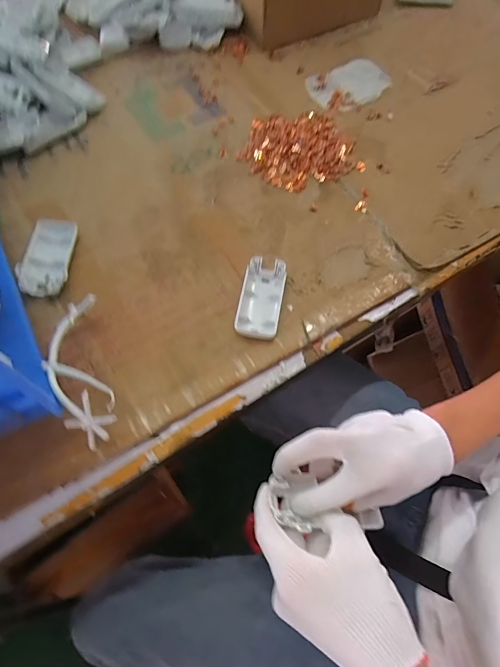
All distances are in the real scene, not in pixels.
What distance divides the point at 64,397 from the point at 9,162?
1.131ft

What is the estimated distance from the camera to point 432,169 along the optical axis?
0.539 meters

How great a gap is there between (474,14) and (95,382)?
30.75 inches

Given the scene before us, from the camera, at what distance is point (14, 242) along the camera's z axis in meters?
0.482

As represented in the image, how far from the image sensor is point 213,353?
42.5cm

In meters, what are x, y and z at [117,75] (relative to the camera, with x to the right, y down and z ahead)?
(-0.187, -0.353, 0.615)

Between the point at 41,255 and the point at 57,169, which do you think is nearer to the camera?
the point at 41,255

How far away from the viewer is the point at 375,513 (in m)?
0.308

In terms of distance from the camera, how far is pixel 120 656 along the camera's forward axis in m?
0.415

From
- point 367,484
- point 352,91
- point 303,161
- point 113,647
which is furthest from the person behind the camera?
point 352,91

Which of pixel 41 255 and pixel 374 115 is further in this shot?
pixel 374 115

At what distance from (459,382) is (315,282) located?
49.3 cm

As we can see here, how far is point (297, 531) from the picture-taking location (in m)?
0.287

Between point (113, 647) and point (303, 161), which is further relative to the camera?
point (303, 161)

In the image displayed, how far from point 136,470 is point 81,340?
15.3 cm

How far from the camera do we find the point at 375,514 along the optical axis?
308 millimetres

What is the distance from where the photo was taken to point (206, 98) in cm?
59.2

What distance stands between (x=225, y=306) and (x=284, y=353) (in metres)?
0.088

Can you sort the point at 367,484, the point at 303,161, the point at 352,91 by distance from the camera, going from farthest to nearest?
the point at 352,91 > the point at 303,161 > the point at 367,484

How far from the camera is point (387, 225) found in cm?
50.3

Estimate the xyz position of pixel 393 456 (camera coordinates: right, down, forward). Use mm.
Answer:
(109, 96, 287)

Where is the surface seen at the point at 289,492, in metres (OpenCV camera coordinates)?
(0.033, 0.135, 0.314)

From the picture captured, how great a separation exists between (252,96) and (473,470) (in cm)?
56.3
